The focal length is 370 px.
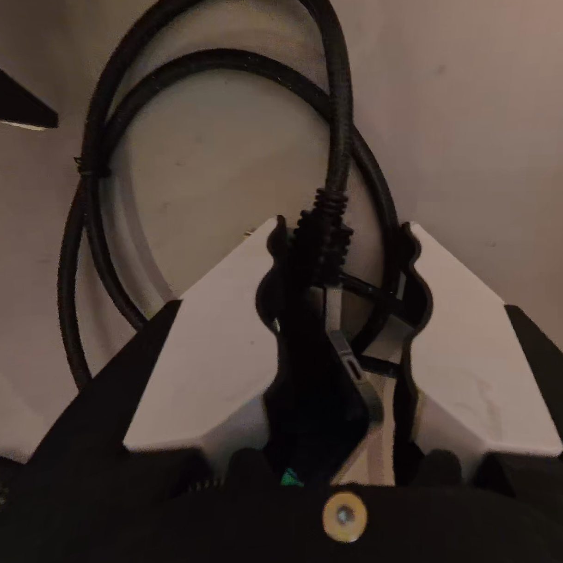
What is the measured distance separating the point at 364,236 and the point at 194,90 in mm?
99

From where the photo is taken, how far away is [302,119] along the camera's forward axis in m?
0.151

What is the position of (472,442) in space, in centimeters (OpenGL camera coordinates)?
(3.3, -2.7, -6.0)

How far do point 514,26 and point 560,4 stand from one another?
0.014 m

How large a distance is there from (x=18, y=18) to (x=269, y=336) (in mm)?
217

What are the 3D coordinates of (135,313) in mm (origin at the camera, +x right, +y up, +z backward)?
(-71, -15, -209)

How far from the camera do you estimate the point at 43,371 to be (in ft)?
0.950

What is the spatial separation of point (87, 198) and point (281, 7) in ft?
0.417

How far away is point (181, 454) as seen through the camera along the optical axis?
0.066 metres

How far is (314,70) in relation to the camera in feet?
0.467

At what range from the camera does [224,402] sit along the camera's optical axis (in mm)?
73

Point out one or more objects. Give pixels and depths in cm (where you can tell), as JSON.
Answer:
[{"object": "pale tabletop", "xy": [525, 57], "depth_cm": 10.9}, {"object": "black braided cable", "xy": [339, 154]}, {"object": "dark switch", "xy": [332, 384], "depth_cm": 11.8}]

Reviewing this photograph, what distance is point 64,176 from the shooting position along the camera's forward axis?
0.722 feet

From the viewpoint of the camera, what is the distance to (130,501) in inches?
2.41

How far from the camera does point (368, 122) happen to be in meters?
0.139
